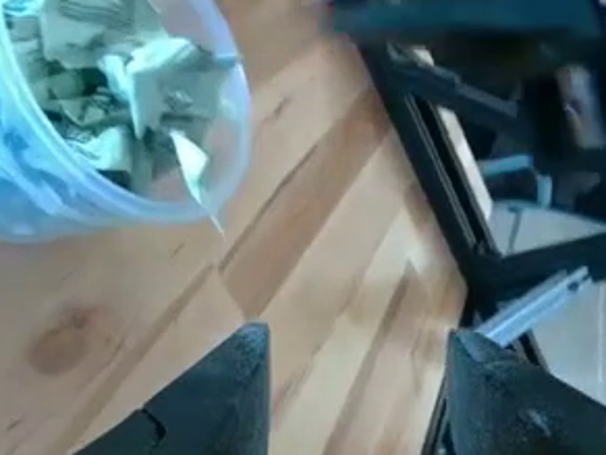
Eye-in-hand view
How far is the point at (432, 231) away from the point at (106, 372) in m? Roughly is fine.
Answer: 0.39 m
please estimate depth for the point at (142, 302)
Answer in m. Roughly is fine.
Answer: 0.30 m
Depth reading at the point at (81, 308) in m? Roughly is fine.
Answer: 0.27 m
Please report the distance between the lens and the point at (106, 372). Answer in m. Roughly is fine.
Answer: 0.27 m
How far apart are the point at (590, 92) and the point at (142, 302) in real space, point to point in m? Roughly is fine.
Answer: 0.20 m
